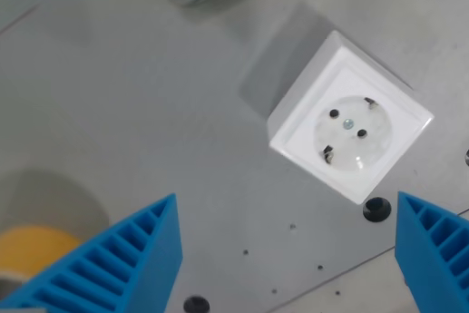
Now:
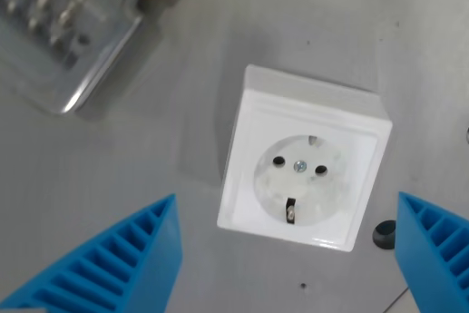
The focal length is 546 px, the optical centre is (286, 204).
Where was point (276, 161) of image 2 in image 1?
[331, 113]
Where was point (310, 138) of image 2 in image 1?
[372, 104]
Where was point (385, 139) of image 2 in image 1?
[424, 126]
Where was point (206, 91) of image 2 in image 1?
[290, 36]
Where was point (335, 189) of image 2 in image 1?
[368, 151]
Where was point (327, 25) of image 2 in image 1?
[405, 25]
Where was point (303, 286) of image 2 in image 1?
[292, 227]
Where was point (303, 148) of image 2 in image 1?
[357, 111]
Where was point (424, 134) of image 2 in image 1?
[437, 140]
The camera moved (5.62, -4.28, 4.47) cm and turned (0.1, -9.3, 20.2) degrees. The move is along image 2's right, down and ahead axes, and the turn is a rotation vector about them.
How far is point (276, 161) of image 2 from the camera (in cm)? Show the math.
Same point in image 1: (331, 113)
Lens distortion: small
Corrected for the turn = (331, 113) rotated by (-0.1, 9.3, -20.2) degrees = (385, 86)
Disparity in x = 385 - 276 = 109 px
Pixels from centre = 385 - 286 = 99 px
Depth = (focal length * move right - pixels from centre * move ahead) / disparity = (546 * 5.62 - 99 * 4.47) / 109 = (3068.52 - 442.53) / 109 = 2625.99 / 109 = 24.1 cm
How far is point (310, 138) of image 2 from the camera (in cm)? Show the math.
Same point in image 1: (372, 104)
Lens distortion: small
Corrected for the turn = (372, 104) rotated by (-0.1, 9.3, -20.2) degrees = (422, 61)
Disparity in x = 422 - 310 = 112 px
Pixels from centre = 422 - 286 = 136 px
Depth = (focal length * move right - pixels from centre * move ahead) / disparity = (546 * 5.62 - 136 * 4.47) / 112 = (3068.52 - 607.92) / 112 = 2460.6 / 112 = 22.0 cm
